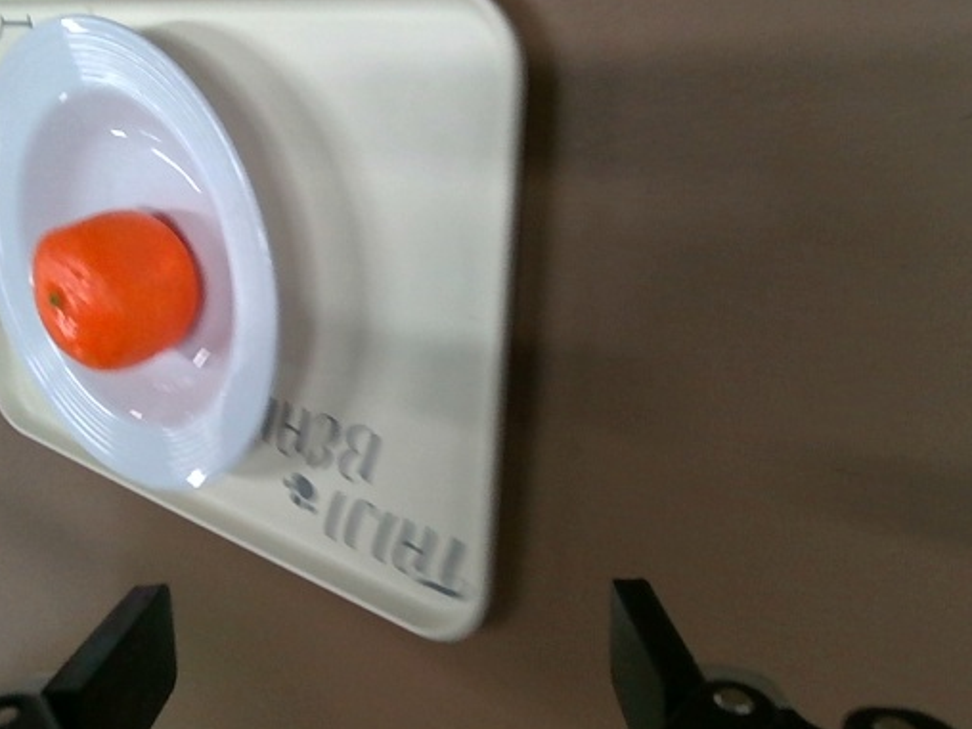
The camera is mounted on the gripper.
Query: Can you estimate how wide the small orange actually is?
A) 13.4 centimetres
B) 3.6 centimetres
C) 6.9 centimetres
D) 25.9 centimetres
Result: C)
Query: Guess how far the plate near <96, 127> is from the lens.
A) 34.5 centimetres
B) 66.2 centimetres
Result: A)
